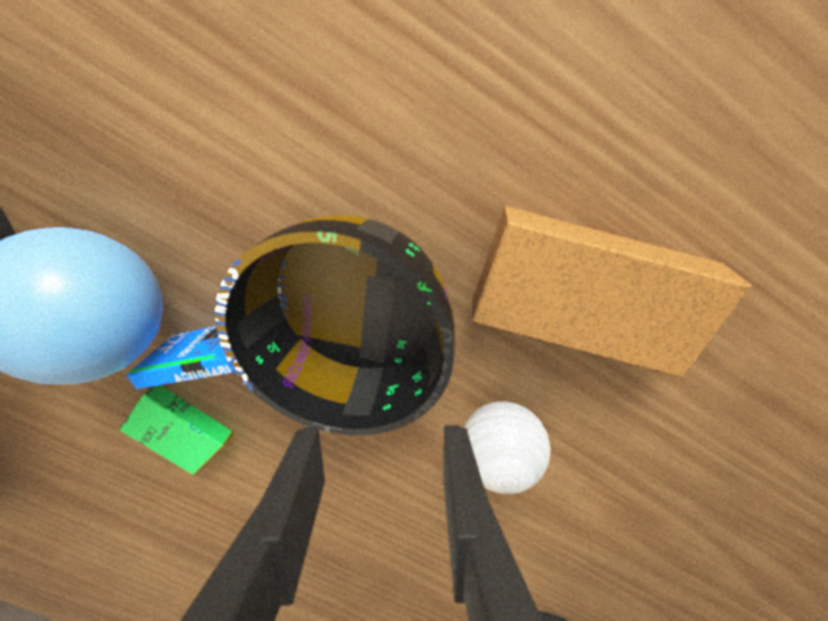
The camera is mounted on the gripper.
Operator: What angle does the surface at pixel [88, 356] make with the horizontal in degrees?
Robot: 50°
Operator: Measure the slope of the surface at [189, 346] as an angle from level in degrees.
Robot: 90°
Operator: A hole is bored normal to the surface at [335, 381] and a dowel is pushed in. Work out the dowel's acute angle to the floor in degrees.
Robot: 13°
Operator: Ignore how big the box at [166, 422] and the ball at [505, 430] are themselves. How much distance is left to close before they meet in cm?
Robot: 14.4 centimeters
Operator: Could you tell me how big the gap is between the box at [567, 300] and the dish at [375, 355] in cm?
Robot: 0.7 centimeters
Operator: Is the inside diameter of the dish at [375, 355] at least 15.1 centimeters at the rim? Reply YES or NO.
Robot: NO
